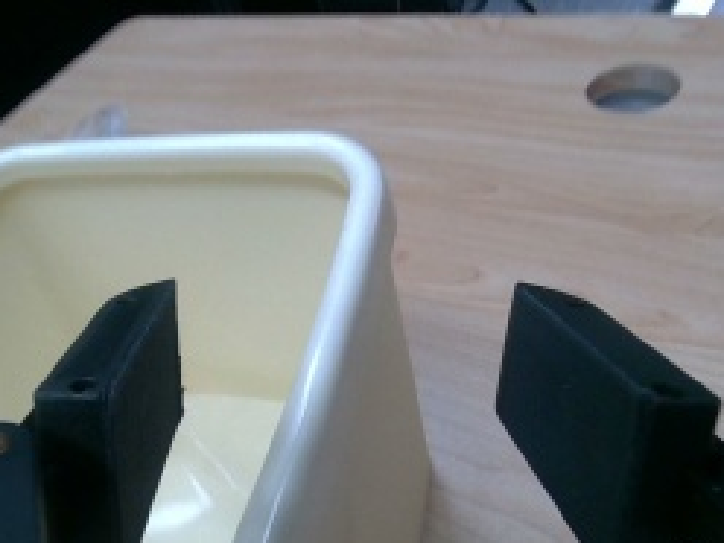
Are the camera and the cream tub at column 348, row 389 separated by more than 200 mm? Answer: nope
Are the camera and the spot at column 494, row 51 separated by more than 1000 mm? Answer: nope
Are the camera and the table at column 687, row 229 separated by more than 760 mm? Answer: nope
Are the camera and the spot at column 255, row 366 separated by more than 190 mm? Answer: yep
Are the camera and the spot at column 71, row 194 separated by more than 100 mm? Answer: yep
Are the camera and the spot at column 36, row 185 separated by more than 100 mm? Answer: yep
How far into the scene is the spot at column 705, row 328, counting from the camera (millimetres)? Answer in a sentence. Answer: From where the picture was taken, the spot at column 705, row 328 is about 281 mm away.
